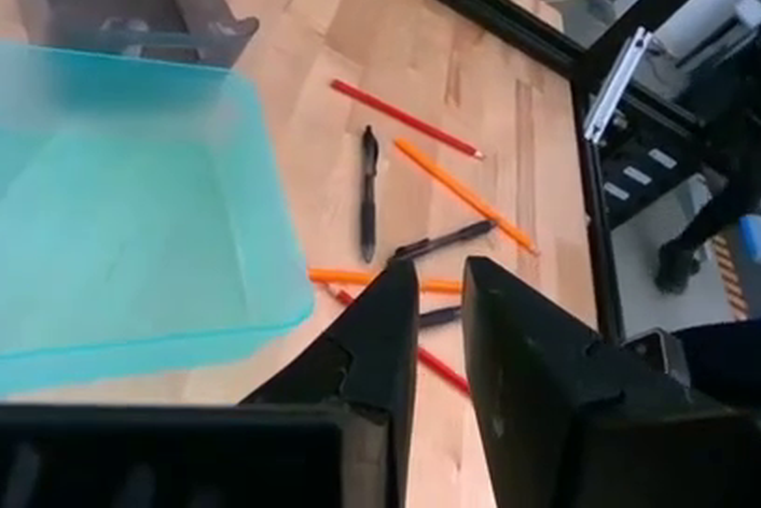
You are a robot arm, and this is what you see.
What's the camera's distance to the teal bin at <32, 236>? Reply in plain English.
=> Looks like 0.351 m.
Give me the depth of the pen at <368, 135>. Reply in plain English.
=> Close to 0.540 m.
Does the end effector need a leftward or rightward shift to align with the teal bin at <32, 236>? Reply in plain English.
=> Looks like left.
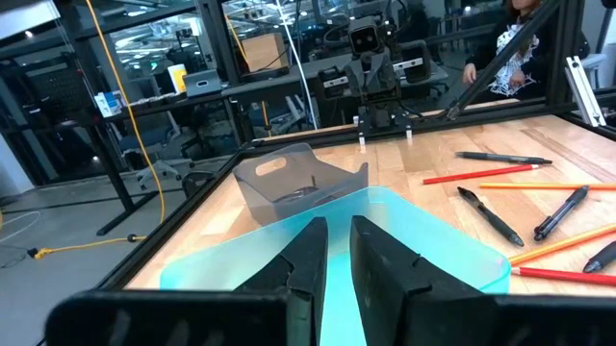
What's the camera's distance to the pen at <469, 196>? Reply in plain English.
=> Looks like 0.423 m.
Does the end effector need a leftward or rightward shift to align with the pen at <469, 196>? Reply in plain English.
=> Looks like right.
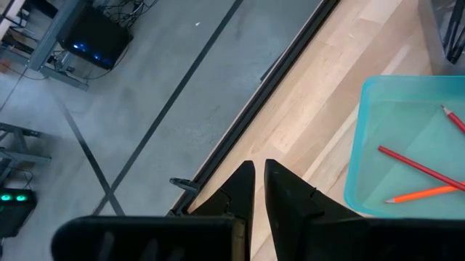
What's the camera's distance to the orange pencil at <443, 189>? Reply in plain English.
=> Looks like 0.306 m.
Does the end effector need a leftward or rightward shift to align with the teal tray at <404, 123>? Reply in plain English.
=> Looks like right.
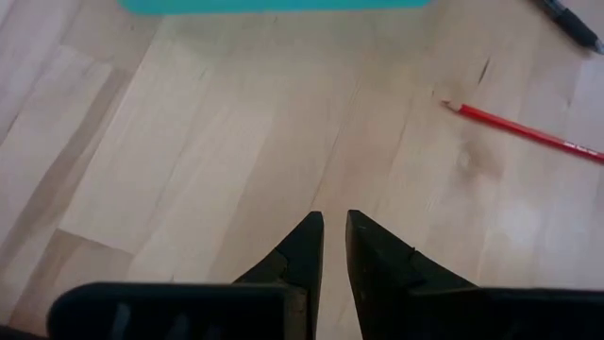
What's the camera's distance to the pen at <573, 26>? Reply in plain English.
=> Looks like 0.276 m.
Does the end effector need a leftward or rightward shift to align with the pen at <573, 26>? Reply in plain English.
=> Looks like right.
